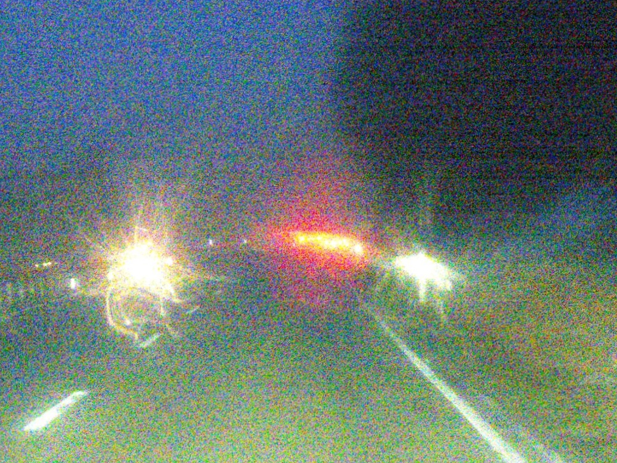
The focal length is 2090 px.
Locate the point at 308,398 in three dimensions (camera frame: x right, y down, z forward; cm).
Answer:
(0, 151, 1902)

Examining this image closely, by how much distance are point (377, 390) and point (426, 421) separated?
3093 mm

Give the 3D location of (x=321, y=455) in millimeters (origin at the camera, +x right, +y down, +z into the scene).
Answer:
(92, 1530, 14381)

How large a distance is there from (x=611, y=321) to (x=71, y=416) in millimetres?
7571

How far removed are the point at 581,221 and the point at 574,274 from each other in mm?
7203

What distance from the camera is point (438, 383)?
2053cm

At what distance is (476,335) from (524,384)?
943cm

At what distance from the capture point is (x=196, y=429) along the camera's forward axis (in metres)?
16.4

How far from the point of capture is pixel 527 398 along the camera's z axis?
1748 centimetres

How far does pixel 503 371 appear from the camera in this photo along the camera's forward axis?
827 inches

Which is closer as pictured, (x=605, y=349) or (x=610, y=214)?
(x=605, y=349)

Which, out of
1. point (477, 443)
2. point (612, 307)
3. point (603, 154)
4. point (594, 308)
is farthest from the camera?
point (603, 154)

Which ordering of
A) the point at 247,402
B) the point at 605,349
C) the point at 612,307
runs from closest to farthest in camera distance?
the point at 247,402 < the point at 605,349 < the point at 612,307

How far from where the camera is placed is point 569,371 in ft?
67.7

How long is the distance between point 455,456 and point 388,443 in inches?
43.8

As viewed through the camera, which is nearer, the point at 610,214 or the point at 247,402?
the point at 247,402

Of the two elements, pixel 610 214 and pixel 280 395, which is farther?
pixel 610 214

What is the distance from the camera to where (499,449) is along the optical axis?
14782 millimetres

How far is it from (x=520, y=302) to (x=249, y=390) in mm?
12638

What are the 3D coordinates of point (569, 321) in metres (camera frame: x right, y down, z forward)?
(3.00, 1.03, 24.09)

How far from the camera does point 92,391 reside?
777 inches

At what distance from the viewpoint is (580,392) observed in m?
18.4

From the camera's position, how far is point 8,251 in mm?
40092
